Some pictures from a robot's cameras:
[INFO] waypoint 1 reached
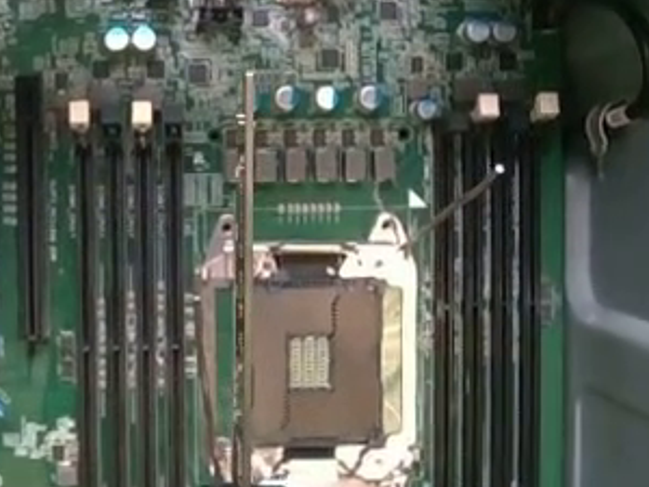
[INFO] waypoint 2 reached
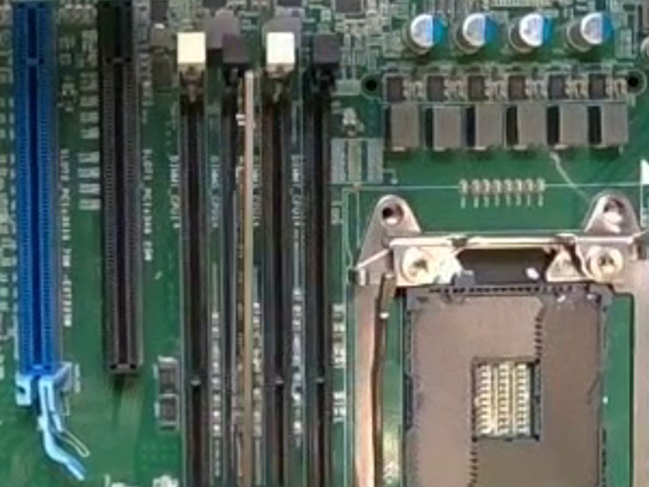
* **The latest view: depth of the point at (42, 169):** 0.198 m
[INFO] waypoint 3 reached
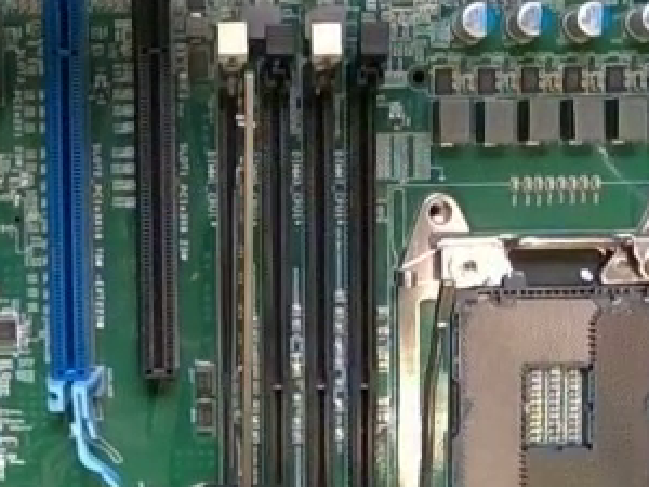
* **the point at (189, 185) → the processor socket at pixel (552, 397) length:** 0.102 m
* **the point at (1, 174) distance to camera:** 0.196 m
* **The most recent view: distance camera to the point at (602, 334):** 0.220 m
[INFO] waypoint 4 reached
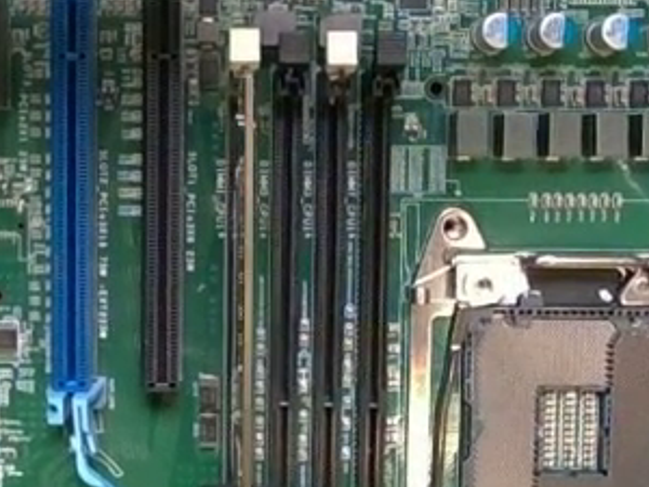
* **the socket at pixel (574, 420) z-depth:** 0.215 m
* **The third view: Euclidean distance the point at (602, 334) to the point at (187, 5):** 0.128 m
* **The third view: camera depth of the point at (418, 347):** 0.214 m
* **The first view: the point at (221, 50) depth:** 0.294 m
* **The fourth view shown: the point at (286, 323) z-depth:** 0.202 m
